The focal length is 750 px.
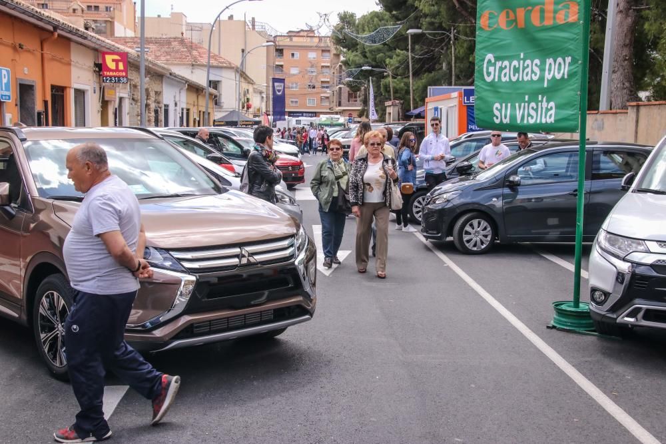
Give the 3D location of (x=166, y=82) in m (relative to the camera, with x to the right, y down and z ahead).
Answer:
(-9.15, -7.67, 40.88)

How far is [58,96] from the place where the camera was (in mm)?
23797

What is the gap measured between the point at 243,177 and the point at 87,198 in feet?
18.4

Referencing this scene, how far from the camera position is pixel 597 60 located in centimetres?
2906

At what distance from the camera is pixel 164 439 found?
14.3 feet

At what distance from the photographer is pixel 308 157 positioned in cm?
4950

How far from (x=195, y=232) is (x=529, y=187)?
697 centimetres

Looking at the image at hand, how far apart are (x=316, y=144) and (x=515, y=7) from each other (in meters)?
48.7

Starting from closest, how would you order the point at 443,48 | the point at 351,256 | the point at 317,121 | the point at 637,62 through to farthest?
the point at 351,256
the point at 637,62
the point at 443,48
the point at 317,121

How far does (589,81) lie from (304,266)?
83.9 feet

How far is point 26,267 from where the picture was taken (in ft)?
18.1

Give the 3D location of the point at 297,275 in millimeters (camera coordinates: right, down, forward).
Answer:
(-261, 390, 5461)

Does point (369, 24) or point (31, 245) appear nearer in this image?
point (31, 245)

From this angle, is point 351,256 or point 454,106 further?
point 454,106

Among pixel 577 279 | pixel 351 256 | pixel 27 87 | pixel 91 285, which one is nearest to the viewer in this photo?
pixel 91 285

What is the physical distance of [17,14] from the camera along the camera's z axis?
61.9ft

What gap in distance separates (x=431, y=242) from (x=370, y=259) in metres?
1.82

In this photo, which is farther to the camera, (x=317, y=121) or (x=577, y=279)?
(x=317, y=121)

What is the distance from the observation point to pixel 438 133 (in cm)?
1366

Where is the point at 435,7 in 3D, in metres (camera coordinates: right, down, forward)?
(5.24, -10.92, 37.94)

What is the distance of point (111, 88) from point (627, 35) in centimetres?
1932

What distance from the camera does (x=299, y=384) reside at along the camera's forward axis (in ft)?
17.6

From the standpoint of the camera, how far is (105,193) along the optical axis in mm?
4109
